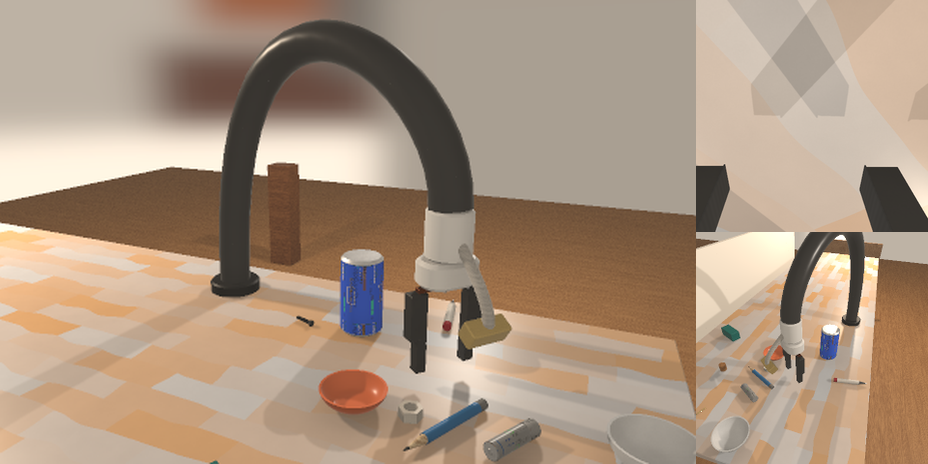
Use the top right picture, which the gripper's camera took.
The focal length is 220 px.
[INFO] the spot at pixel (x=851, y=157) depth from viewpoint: 118 mm
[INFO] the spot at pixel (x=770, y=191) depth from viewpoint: 128 mm
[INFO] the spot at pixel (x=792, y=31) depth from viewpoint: 85 mm
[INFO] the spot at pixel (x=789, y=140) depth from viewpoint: 110 mm
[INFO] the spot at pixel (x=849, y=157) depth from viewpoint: 118 mm
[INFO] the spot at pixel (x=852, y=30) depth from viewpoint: 86 mm
